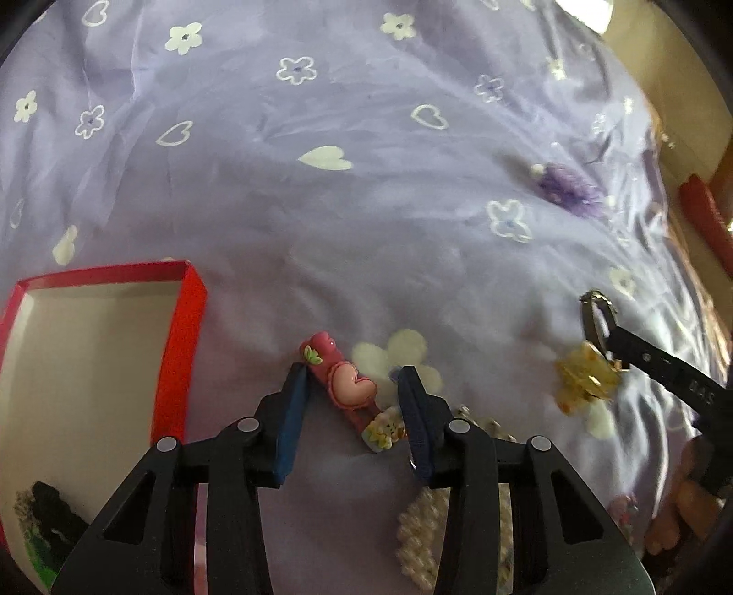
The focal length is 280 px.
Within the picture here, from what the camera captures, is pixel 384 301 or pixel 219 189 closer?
pixel 384 301

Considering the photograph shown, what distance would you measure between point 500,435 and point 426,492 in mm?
45

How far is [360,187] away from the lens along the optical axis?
0.174 meters

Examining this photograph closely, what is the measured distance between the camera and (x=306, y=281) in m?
0.143

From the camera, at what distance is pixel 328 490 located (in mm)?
98

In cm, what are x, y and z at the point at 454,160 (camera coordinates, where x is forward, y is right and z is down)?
(21.1, 8.7, -12.1)

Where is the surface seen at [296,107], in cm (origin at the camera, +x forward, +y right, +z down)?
(21.2, -5.2, -17.8)

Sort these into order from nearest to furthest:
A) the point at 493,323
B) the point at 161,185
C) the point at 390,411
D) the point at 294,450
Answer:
the point at 294,450, the point at 390,411, the point at 493,323, the point at 161,185

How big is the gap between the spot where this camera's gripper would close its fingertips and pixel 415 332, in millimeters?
36

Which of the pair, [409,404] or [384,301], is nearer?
[409,404]

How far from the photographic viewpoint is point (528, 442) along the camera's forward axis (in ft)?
0.210

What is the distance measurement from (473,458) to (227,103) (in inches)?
12.09

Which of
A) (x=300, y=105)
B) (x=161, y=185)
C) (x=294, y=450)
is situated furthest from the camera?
(x=300, y=105)

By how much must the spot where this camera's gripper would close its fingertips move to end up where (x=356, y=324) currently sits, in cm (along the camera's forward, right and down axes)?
(0.5, 0.2, -2.4)

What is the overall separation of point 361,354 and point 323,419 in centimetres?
3.5

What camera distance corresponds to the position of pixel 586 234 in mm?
199

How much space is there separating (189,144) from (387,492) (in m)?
0.269

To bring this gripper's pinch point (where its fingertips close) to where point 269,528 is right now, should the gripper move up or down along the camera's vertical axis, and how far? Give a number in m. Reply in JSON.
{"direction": "down", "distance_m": 0.060}

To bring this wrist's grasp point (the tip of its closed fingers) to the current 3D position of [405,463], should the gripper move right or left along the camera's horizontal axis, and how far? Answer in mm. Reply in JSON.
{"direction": "right", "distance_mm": 23}

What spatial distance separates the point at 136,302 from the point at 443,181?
22.1 centimetres

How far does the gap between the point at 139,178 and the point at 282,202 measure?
13.7cm

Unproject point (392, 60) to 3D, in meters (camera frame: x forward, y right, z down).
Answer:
(0.236, 0.046, -0.279)

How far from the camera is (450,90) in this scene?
259 millimetres

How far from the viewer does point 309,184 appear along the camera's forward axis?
17.0 centimetres

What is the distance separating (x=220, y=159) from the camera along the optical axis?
0.570ft

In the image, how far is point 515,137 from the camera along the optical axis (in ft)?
0.854

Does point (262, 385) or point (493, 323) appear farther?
point (493, 323)
